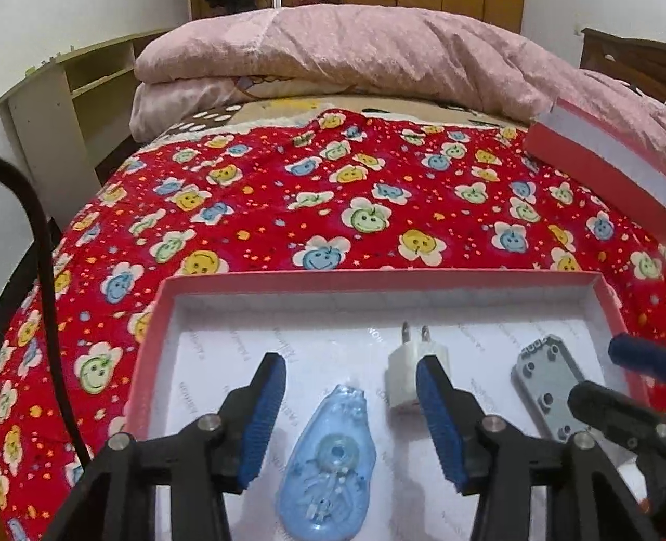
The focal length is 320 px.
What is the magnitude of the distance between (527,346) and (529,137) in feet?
1.107

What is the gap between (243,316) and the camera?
17.6 centimetres

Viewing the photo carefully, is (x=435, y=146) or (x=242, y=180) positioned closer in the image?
(x=242, y=180)

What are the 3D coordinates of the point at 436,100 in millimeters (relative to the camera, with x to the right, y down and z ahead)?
(215, -364, 580)

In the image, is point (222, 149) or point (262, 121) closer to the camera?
point (222, 149)

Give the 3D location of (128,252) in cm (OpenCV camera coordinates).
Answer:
(-17.5, -1.7, 23.1)

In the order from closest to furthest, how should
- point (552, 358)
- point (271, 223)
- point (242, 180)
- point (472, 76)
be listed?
point (552, 358), point (271, 223), point (242, 180), point (472, 76)

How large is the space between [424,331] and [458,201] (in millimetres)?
155

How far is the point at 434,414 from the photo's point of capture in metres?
0.093

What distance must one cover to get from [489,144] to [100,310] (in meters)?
0.488

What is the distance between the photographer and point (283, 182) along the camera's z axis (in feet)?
0.982

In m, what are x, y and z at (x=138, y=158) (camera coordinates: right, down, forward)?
(-0.293, -0.168, 0.391)

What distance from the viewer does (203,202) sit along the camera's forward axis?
0.916ft

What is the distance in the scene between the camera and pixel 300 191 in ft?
0.937

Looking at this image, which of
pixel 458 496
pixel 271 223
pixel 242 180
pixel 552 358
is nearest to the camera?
pixel 458 496

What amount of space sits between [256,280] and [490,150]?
37.0 cm

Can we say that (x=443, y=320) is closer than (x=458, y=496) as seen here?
No

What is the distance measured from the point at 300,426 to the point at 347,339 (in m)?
0.055

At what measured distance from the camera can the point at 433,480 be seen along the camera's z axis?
126mm

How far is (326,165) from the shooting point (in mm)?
315

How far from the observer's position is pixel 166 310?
159 millimetres

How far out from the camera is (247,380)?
15.8cm

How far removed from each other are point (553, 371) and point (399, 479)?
0.368 ft
